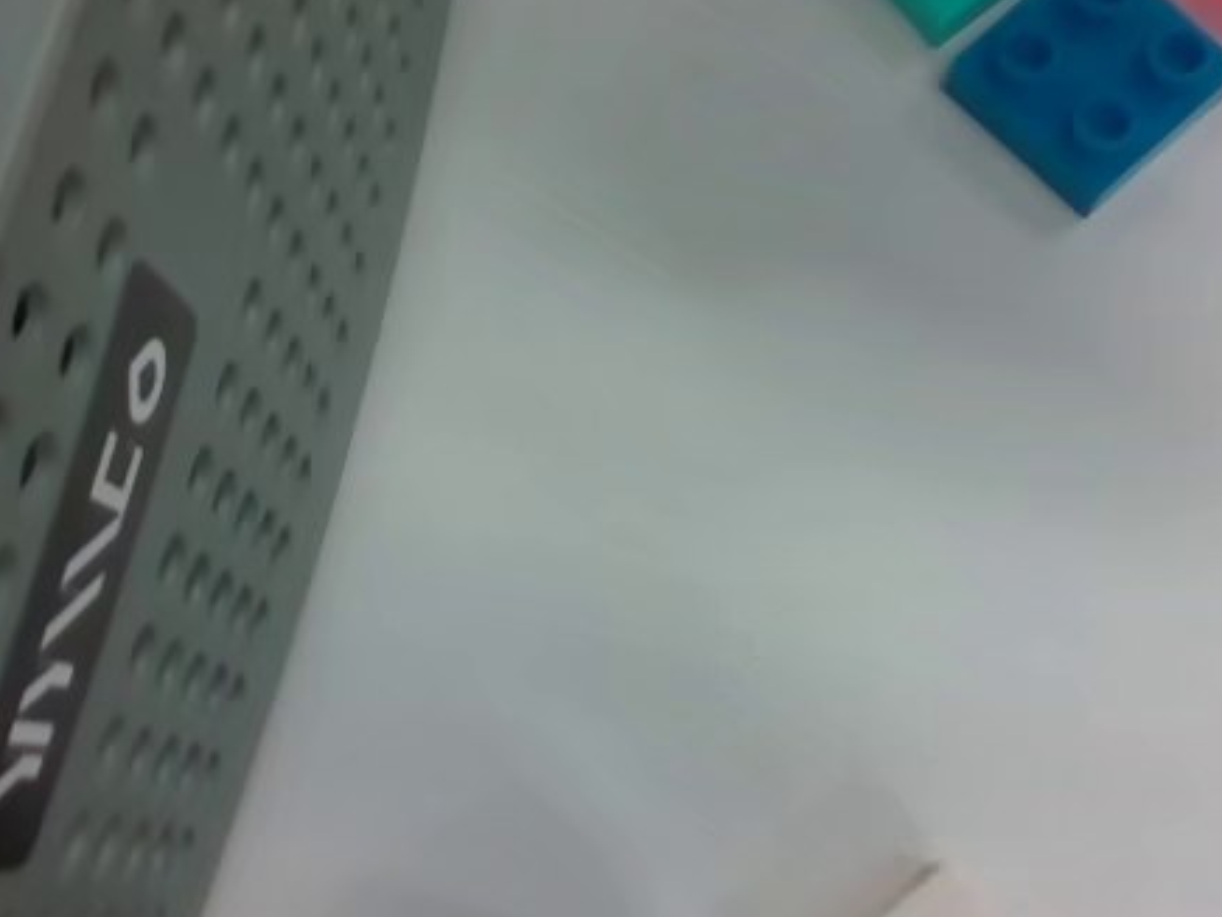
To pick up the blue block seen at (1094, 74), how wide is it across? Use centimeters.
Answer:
~3.3 cm
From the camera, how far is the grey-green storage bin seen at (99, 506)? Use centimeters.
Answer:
~16.3 cm
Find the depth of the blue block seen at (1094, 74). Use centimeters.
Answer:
~26.7 cm
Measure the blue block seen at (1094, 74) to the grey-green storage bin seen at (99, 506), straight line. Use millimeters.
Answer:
~180 mm
